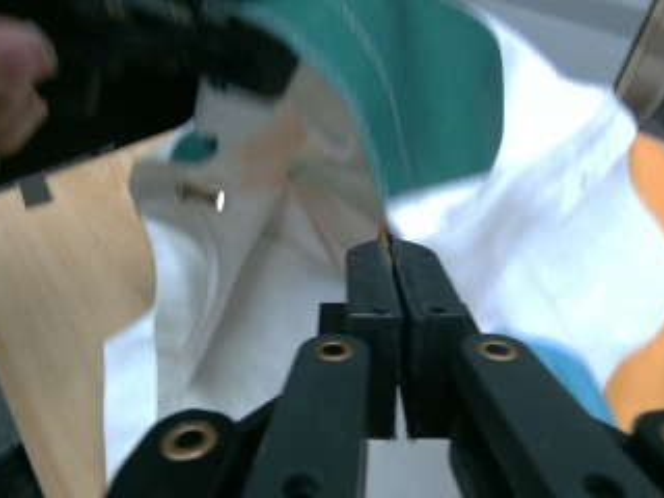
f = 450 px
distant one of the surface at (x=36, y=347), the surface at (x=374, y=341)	surface at (x=36, y=347)
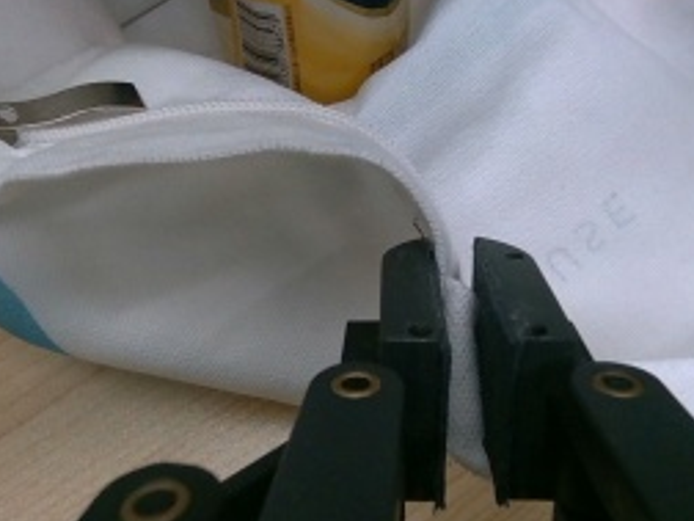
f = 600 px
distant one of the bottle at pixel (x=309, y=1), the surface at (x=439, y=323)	bottle at pixel (x=309, y=1)
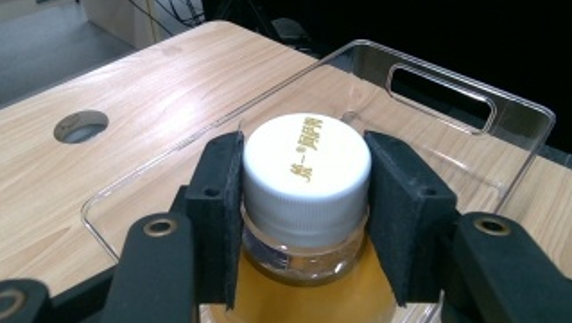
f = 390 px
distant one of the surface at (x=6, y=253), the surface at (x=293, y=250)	surface at (x=6, y=253)
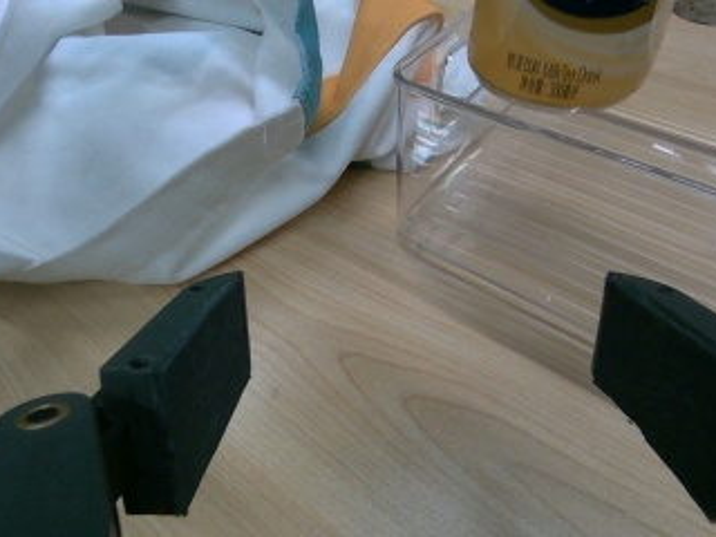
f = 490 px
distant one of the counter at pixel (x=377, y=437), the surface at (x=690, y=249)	surface at (x=690, y=249)
